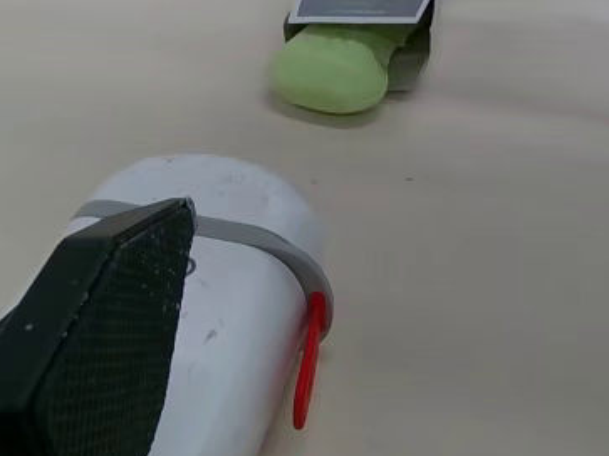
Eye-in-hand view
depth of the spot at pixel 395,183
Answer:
24.7 cm
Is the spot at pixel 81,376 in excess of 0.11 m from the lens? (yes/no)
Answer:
No
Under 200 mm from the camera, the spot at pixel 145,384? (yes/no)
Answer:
Yes
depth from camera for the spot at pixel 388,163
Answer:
25.5 cm
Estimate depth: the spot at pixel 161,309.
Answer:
9.1 cm
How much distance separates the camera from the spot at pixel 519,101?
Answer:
28.4 cm
